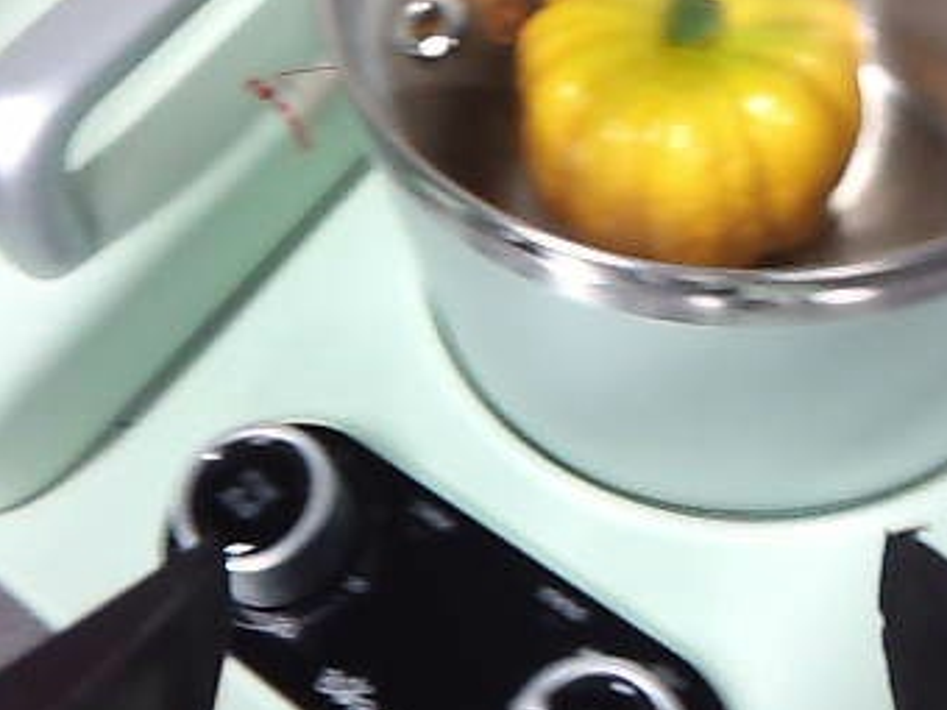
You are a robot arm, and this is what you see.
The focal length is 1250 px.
Q1. Which direction should the gripper move sideways to line up with the pumpkin seen at [689, 109]?
A1. right

Q2. To steer the gripper away from the pumpkin seen at [689, 109], which vertical direction in the image is correct?
A2. down

